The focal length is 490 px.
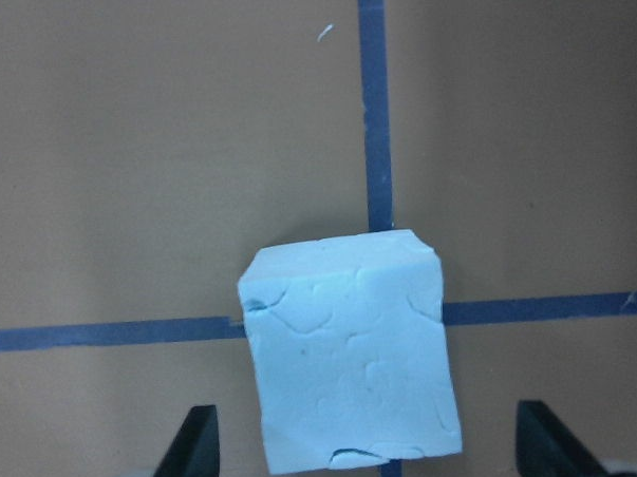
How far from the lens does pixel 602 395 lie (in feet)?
0.677

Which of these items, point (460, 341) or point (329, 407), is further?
point (460, 341)

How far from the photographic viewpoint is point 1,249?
202 millimetres

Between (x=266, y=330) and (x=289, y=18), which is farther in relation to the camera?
(x=289, y=18)

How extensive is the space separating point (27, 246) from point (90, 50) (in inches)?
3.25

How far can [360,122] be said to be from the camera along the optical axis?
190 millimetres

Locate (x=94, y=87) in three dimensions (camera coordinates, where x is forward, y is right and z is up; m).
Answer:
(0.190, -0.086, 0.059)

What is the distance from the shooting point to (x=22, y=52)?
189mm

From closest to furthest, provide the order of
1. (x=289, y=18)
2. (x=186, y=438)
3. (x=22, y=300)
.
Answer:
(x=186, y=438) → (x=289, y=18) → (x=22, y=300)

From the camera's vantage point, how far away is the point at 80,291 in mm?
204

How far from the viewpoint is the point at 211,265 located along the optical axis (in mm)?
201

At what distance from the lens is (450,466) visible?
21.3cm

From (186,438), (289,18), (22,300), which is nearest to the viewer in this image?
(186,438)

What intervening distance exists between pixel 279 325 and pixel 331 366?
0.019 meters

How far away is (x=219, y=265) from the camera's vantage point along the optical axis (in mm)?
201

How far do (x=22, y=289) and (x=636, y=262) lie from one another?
0.826 feet

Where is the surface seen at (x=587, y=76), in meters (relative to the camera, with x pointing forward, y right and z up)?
(0.185, 0.103, 0.062)

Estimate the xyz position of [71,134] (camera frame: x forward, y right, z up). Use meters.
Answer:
(0.193, -0.097, 0.041)

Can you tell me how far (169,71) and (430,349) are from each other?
0.140 m

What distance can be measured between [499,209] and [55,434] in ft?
0.693

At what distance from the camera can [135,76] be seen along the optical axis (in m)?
0.189

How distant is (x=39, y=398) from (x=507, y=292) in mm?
203
